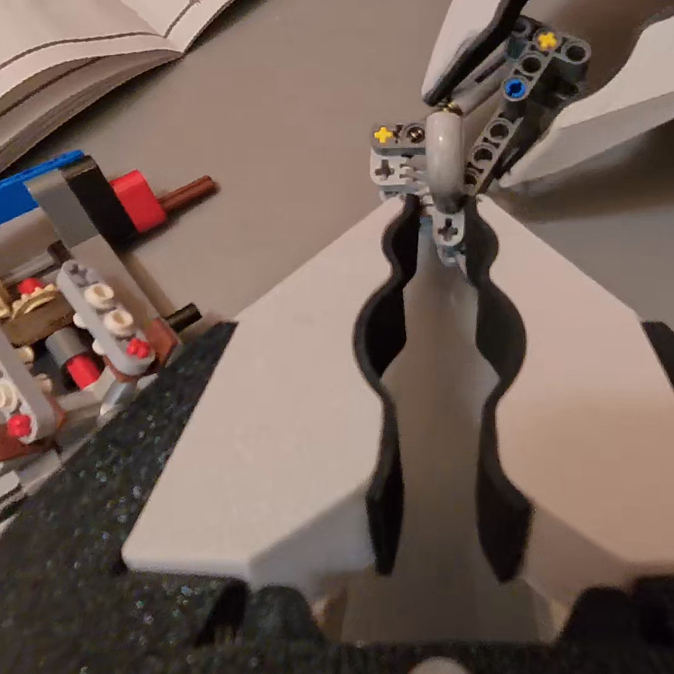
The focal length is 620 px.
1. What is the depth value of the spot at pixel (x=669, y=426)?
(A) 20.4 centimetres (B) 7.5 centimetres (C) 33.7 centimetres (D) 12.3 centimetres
B
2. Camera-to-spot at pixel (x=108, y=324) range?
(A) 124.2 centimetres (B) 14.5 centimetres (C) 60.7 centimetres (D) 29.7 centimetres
B
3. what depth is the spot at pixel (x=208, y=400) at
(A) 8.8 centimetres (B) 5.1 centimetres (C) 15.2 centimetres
A
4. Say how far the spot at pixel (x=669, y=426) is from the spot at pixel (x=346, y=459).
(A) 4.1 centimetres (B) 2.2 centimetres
A
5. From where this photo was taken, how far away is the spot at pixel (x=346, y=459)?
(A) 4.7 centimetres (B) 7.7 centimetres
B
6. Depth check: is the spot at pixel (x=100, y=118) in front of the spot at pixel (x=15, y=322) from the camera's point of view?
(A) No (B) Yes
A
